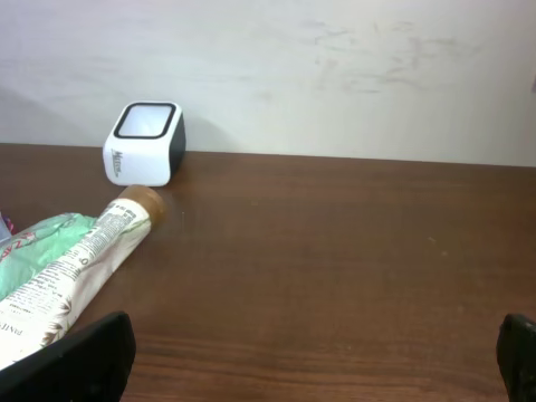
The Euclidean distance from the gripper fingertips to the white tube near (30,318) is 27.4 centimeters.
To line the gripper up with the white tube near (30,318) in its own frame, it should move 20.9 centimeters left and 11.9 centimeters down.
